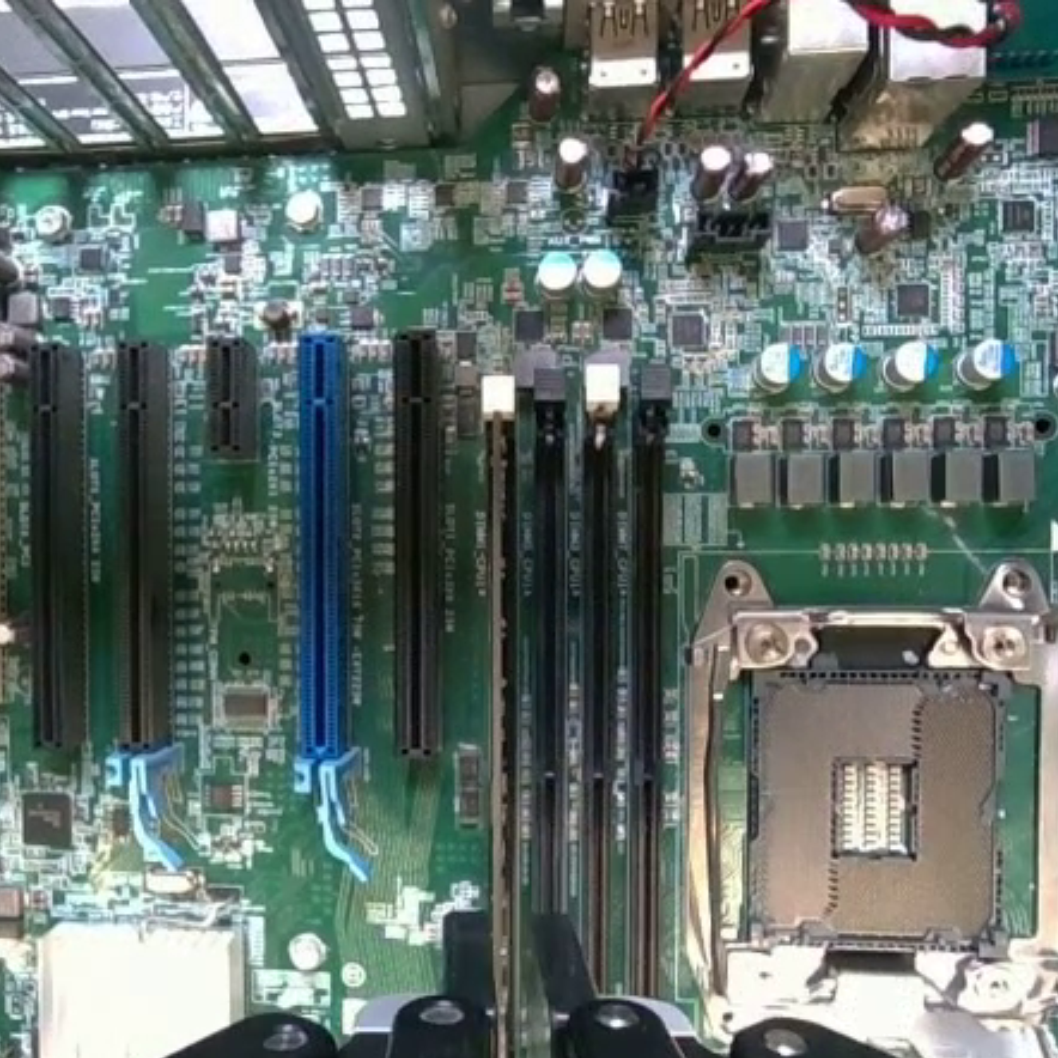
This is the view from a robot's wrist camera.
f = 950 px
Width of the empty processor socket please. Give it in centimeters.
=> 4.7 centimetres.
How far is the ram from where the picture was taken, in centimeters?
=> 19.0 centimetres.
